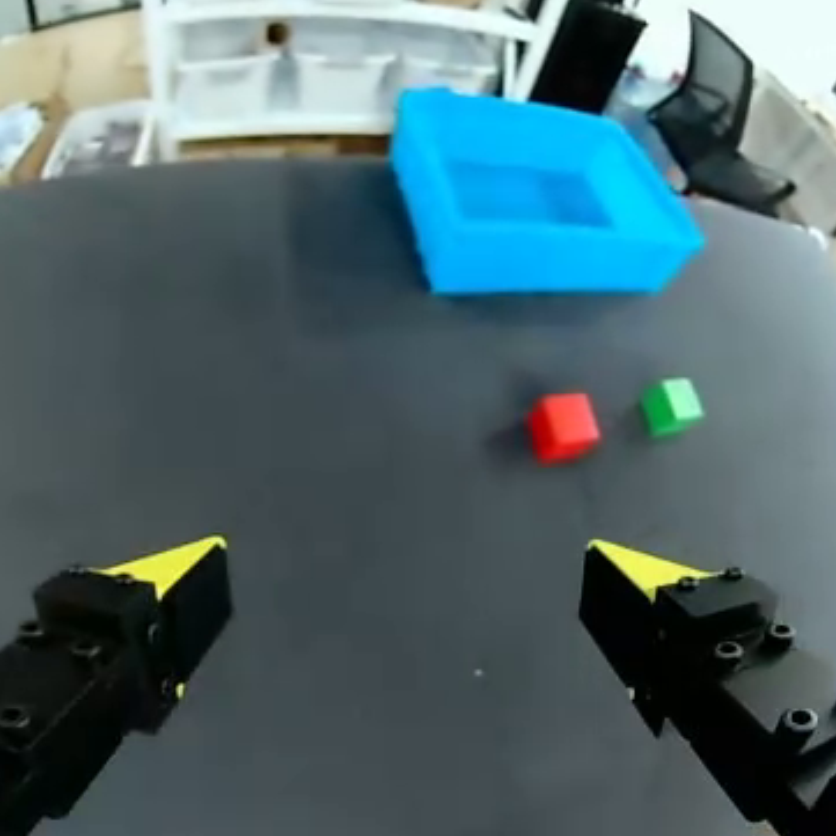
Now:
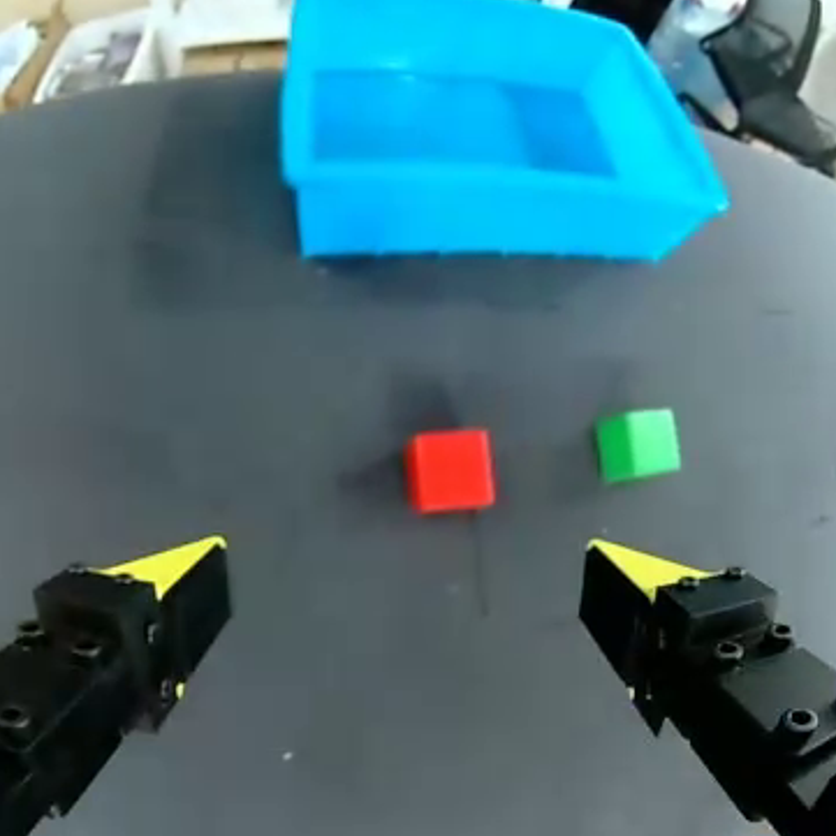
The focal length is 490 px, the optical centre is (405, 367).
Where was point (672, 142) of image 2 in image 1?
[658, 204]
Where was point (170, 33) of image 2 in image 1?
[166, 125]
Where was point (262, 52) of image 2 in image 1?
[252, 146]
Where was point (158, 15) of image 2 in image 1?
[157, 106]
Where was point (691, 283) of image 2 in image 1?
[680, 305]
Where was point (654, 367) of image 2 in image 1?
[667, 361]
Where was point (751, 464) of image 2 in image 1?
[746, 424]
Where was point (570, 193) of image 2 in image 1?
[607, 242]
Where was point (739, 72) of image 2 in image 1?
[684, 138]
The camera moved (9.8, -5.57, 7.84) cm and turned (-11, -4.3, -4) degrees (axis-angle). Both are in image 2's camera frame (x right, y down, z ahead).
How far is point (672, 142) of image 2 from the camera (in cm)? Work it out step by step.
Match in image 1: (658, 204)
Lens distortion: too large to triangulate
Estimated depth ≈ 24.0 cm
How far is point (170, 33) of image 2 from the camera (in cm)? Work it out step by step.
Match in image 1: (166, 125)
Lens distortion: too large to triangulate
Estimated depth ≈ 104.8 cm
